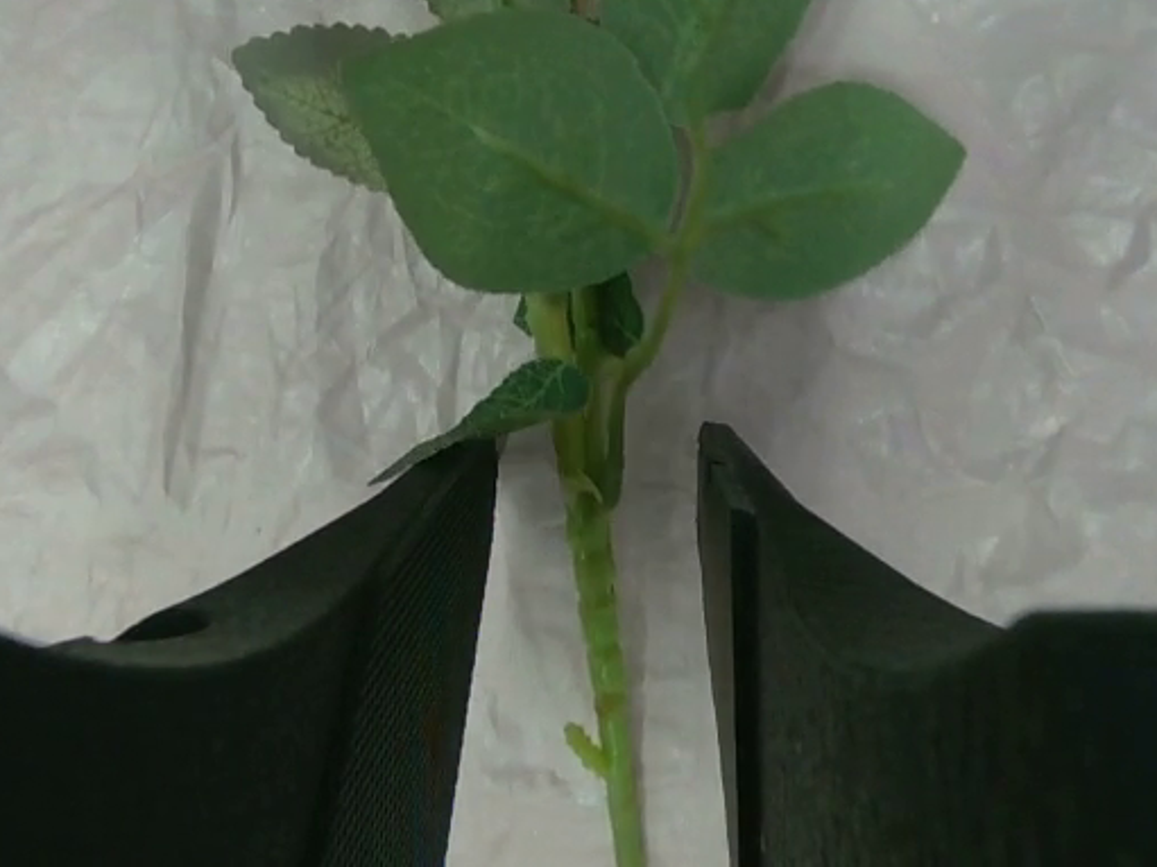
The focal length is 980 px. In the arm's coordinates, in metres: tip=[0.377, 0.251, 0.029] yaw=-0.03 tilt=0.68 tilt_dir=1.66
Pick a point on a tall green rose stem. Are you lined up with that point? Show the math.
Tall green rose stem: pixel (587, 435)
Going straight down, the gripper lands at: (598, 445)
Gap right in the picture ≈ -0.001 m
Gap up in the picture ≈ 0.003 m
Picture right, in the arm's axes = (cos(yaw), sin(yaw)) = (cos(-0.03), sin(-0.03)) = (1.000, -0.030)
Picture up, in the arm's axes = (-sin(yaw), cos(yaw)) = (0.030, 1.000)
Move = gap right × picture right + gap up × picture up = -0.001 × (1.000, -0.030) + 0.003 × (0.030, 1.000) = (-0.001, 0.003) m
New position = tip + move = (0.377, 0.251) + (-0.001, 0.003) = (0.376, 0.254) m
Distance to move = √((-0.001)² + 0.003²) = 0.003 m
Lined up (within 0.02 m)? 0.003 < 0.02, so yes
